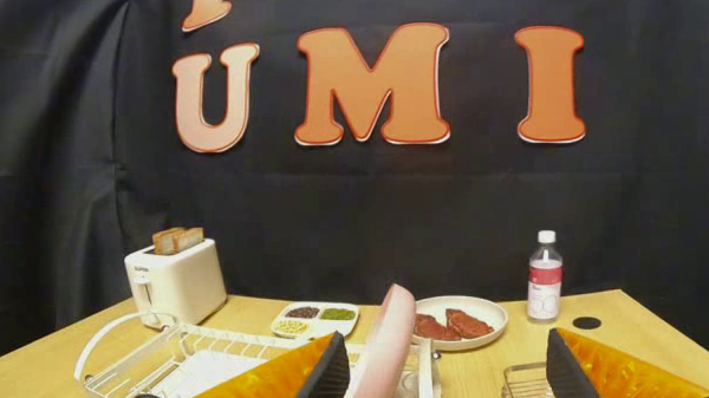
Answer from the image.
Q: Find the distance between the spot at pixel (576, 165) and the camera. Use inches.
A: 28.4 inches.
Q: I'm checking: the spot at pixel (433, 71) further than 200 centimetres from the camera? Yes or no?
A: No.
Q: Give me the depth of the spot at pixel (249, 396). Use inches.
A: 3.9 inches.
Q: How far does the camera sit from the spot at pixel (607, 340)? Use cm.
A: 47.8 centimetres.
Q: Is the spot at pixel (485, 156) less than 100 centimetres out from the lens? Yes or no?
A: Yes.
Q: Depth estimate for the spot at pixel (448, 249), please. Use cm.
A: 81.2 centimetres.
